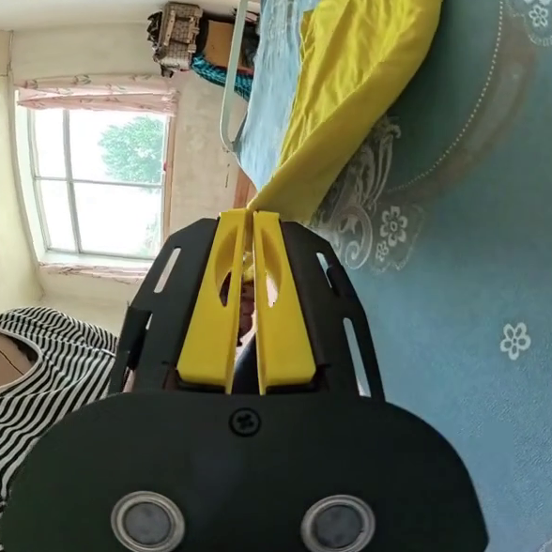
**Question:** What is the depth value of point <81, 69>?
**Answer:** 70.6in

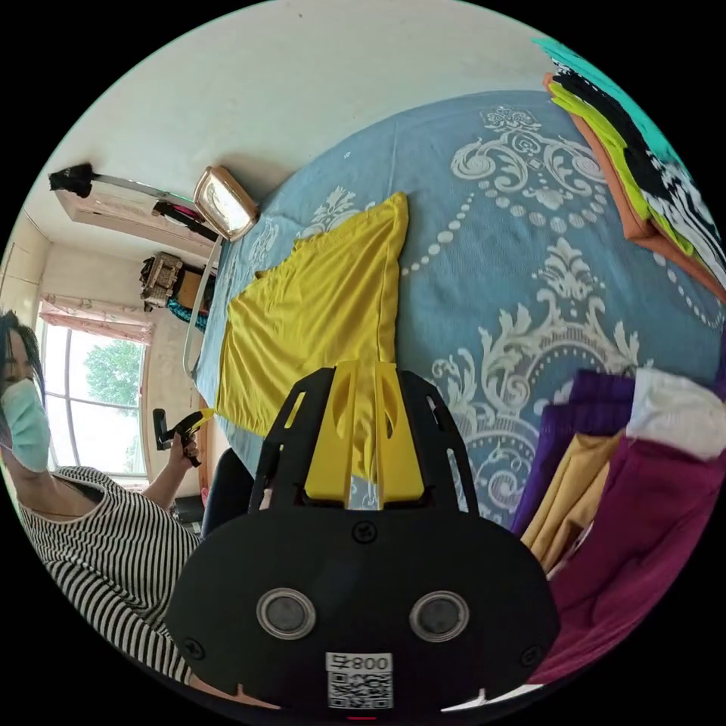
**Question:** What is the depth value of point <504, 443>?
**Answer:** 6.5in

